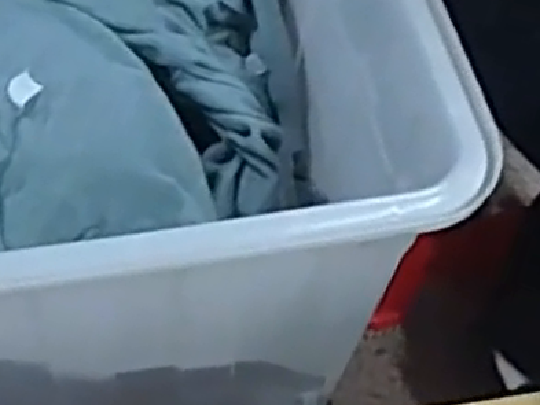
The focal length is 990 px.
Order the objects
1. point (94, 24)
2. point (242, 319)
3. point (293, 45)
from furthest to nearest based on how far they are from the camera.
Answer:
point (293, 45) → point (94, 24) → point (242, 319)

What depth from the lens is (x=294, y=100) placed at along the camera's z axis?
1.40 m

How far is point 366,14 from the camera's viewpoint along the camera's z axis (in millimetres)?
1172

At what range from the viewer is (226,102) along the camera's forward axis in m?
1.28

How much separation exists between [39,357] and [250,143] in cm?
40.4

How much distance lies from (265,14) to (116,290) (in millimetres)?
577

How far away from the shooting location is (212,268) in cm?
96.3

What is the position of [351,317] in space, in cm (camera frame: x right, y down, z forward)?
(9.0, 13.0, 112.7)

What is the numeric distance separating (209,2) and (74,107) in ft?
1.08

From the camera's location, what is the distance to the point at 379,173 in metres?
1.14

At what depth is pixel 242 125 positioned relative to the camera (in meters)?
1.28

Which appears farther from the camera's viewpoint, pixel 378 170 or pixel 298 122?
pixel 298 122

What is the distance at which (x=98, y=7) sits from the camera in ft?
4.22

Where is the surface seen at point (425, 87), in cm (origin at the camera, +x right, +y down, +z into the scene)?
(15.5, -11.7, 103.0)

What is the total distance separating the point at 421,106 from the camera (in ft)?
3.40

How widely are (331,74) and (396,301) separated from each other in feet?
1.74

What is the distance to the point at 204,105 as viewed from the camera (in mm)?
1301

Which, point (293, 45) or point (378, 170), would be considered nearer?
point (378, 170)

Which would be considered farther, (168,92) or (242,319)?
(168,92)

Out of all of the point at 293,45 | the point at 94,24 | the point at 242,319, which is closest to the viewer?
the point at 242,319

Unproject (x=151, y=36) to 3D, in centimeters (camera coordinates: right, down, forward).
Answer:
(-15.6, -22.0, 130.0)

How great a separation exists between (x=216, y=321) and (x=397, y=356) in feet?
2.21

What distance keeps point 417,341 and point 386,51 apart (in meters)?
0.66
